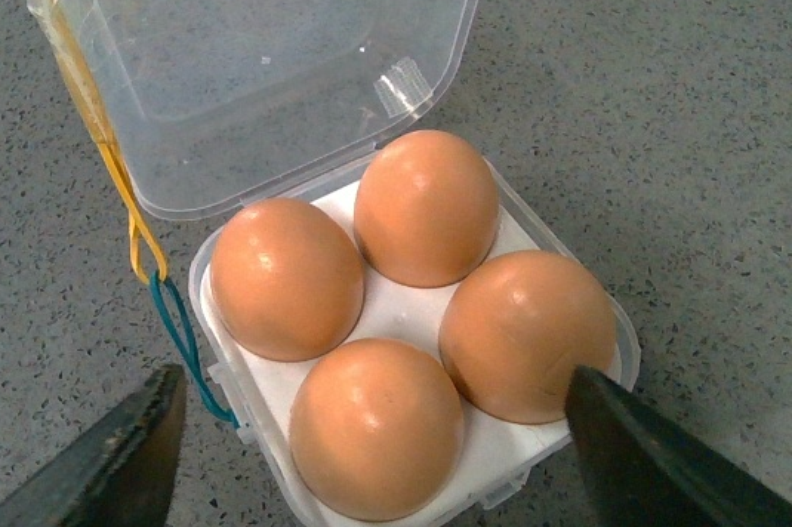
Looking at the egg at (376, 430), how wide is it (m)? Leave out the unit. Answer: 0.040
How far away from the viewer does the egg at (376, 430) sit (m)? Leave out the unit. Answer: 0.127
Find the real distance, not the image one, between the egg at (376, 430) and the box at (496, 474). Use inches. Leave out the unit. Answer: 1.5
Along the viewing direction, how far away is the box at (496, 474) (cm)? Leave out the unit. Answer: 14.2
